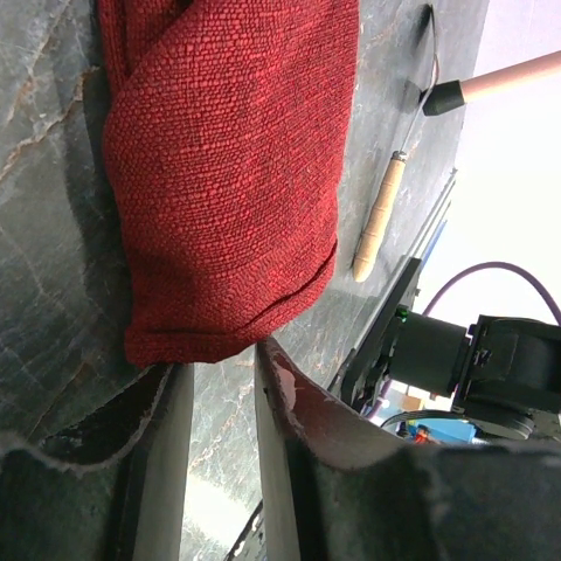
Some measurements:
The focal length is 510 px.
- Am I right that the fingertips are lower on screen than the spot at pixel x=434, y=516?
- no
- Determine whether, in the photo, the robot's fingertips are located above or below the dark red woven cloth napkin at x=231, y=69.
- below
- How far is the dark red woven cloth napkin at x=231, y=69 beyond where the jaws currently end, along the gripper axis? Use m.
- 0.007 meters
